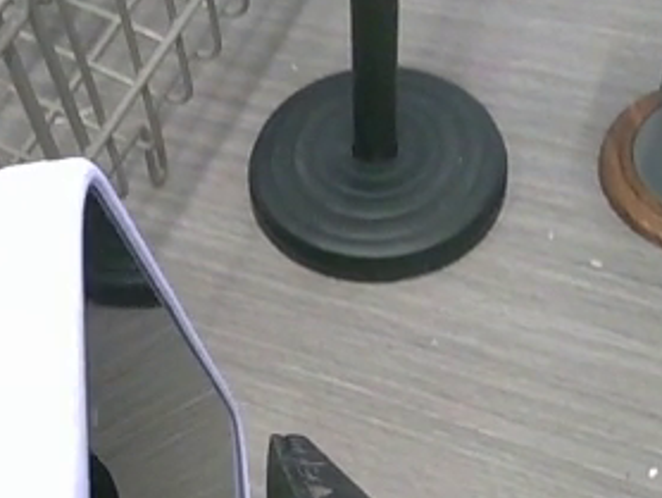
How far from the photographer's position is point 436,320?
38.8cm

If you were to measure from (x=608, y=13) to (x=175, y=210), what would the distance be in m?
0.226

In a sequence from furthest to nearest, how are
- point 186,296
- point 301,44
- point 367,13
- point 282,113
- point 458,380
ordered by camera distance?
1. point 301,44
2. point 282,113
3. point 186,296
4. point 458,380
5. point 367,13

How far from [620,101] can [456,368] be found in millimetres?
154

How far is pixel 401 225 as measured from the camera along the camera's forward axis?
0.396 metres

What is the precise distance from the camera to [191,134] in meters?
0.451

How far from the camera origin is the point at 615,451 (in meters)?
0.354

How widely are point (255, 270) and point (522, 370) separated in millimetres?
117

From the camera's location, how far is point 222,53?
48.1 cm

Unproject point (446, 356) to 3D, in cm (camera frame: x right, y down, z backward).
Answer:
(4.4, 4.3, -37.8)

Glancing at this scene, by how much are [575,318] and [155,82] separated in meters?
0.230

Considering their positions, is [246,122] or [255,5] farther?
[255,5]

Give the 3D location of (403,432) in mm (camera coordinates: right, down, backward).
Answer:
(27, 70, -360)

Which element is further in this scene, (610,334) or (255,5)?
(255,5)

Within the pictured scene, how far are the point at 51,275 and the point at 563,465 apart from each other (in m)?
0.292

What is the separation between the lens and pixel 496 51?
0.470m

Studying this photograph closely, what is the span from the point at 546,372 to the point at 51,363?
307 mm

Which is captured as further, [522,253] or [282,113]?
[282,113]

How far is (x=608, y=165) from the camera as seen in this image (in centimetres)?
42.1

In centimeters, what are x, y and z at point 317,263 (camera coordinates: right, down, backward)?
(-0.7, 0.7, -39.9)

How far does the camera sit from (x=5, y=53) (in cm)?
27.6

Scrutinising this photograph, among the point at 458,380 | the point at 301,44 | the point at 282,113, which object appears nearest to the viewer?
the point at 458,380

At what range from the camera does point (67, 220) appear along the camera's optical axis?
0.096 meters
